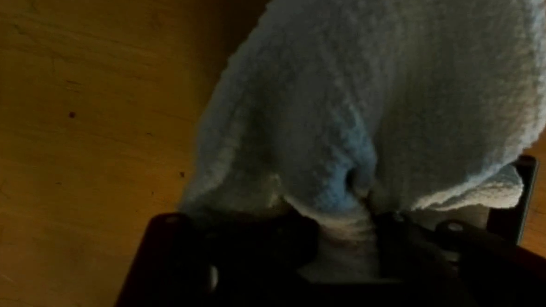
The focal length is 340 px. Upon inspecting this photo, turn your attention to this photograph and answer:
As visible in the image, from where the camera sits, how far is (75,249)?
273 mm

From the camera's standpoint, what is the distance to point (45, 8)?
0.789 ft

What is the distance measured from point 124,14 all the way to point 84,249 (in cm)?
18.7

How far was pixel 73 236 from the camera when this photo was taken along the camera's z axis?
0.271 meters

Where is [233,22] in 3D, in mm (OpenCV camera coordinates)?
(-29, -96, 249)

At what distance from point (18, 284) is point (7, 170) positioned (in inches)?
3.80

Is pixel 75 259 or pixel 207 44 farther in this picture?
pixel 75 259

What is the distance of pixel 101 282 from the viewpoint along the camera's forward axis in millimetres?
279

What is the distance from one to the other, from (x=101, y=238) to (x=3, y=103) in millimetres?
126

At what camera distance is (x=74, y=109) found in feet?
0.833

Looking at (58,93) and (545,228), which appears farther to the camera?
(545,228)

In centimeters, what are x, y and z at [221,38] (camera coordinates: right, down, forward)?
(-3.8, -8.5, 25.1)

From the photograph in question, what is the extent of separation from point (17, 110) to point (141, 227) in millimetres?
127

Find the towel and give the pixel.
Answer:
[319,81]

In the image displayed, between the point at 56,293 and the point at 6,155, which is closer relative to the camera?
the point at 6,155

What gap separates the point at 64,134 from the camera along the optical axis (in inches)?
10.11

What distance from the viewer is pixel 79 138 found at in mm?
258

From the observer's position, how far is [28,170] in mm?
260
